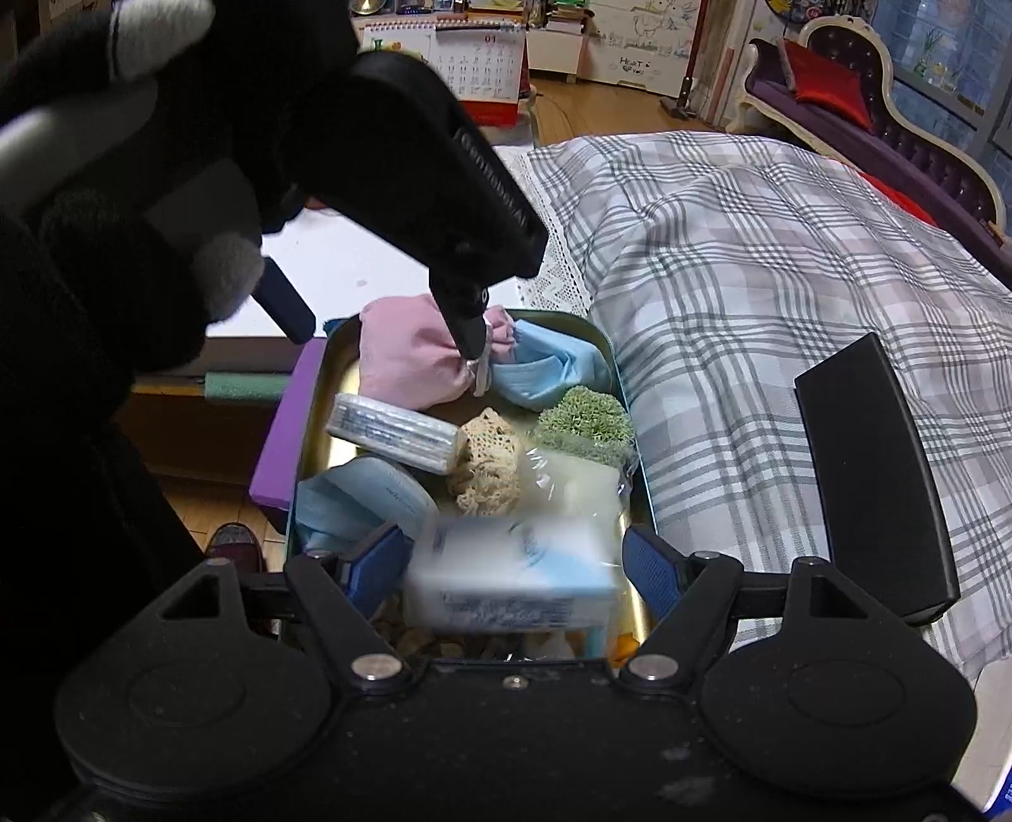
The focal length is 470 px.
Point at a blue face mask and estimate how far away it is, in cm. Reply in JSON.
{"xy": [553, 363], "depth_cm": 28.6}
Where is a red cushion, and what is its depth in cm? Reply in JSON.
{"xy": [823, 84], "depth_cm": 124.9}
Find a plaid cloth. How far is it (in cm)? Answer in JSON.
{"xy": [732, 261], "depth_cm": 32.7}
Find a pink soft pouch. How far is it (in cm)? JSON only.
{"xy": [412, 367], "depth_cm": 27.4}
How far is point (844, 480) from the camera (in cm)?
20.4
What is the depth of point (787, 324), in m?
0.302
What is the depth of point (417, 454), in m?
0.243
